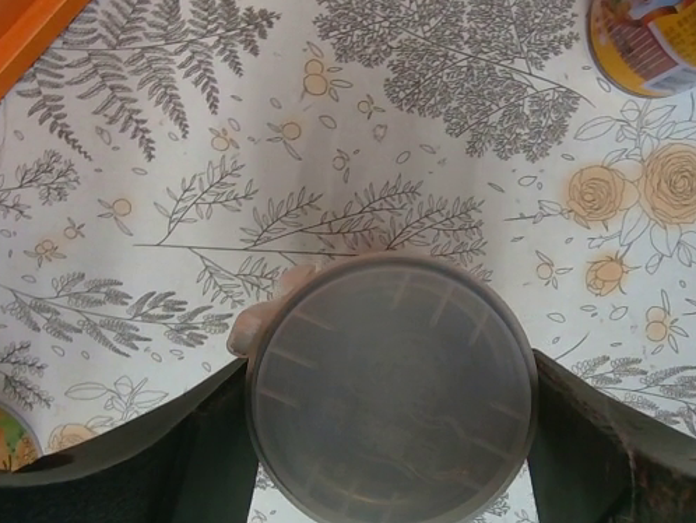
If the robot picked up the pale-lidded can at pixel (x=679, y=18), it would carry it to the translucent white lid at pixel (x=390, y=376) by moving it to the left in the frame.
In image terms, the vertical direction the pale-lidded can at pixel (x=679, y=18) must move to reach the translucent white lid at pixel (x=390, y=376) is down.
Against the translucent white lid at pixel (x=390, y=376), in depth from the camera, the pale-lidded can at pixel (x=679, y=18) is farther.
